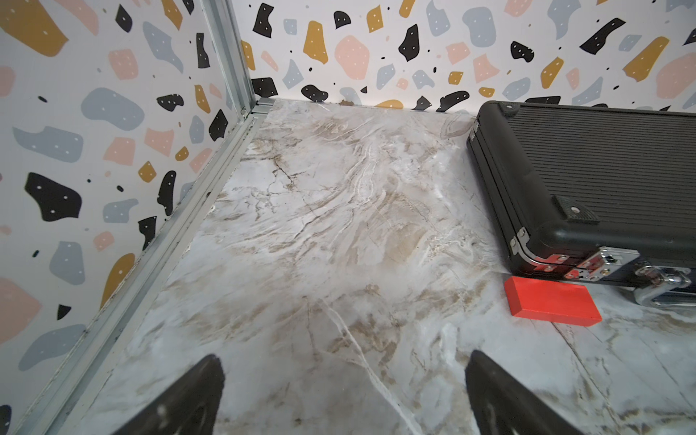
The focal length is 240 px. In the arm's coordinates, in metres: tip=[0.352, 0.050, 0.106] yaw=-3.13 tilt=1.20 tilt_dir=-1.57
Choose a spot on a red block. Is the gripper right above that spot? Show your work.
Red block: at (552, 301)
Where the gripper would land: (340, 404)
Gap right in the picture ~ 0.172 m
Gap up in the picture ~ 0.063 m
Picture right, in the arm's axes = (cos(yaw), sin(yaw)) = (cos(-3.13), sin(-3.13)) = (-1.000, -0.012)
Picture up, in the arm's axes = (-sin(yaw), cos(yaw)) = (0.012, -1.000)
Move = gap right * picture right + gap up * picture up = 0.172 * (-1.000, -0.012) + 0.063 * (0.012, -1.000) = (-0.171, -0.065) m
Goal = tip + move = (0.352, 0.050) + (-0.171, -0.065) = (0.181, -0.015) m
Distance to move = sqrt((-0.171)**2 + (-0.065)**2) = 0.183 m
Lined up (within 0.02 m)? 0.183 >= 0.02, so no
